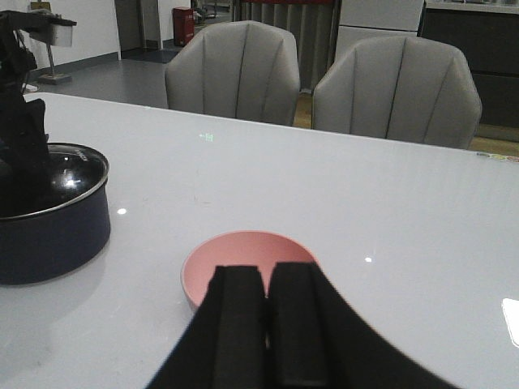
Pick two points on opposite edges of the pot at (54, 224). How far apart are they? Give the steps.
Real size: about 16.4 cm
Edges: (55, 143), (55, 276)
Size in pixels = 276 - 143 = 133 px
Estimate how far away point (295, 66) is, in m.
1.291
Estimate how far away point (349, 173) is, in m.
0.716
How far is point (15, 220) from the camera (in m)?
0.390
